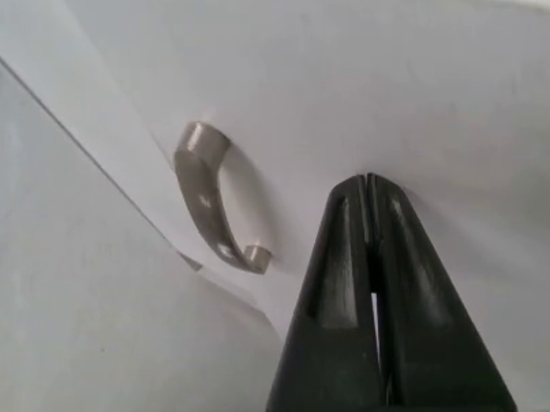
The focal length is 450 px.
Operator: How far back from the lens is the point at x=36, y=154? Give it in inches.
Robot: 41.5 in or so.
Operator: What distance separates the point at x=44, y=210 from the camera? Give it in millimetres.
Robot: Its depth is about 989 mm.
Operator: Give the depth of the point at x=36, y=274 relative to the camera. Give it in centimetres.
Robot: It's about 92.8 cm away.
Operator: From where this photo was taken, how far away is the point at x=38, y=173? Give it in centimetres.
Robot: I'd say 103.2 cm.
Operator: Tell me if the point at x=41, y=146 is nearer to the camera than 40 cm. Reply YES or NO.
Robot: NO
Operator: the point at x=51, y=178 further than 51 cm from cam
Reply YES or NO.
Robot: YES
